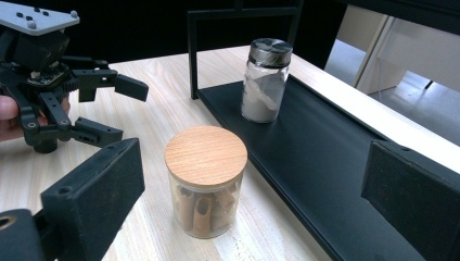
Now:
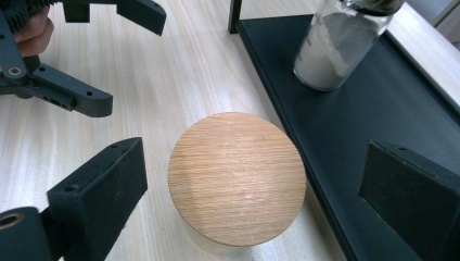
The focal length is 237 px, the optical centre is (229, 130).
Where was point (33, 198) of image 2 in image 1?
hidden
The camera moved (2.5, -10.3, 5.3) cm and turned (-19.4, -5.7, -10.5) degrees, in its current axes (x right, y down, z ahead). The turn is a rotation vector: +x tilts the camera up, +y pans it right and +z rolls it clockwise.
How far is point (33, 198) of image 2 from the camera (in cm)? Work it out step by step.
In image 1: hidden, so can't triangulate
Depth ≈ 25.3 cm
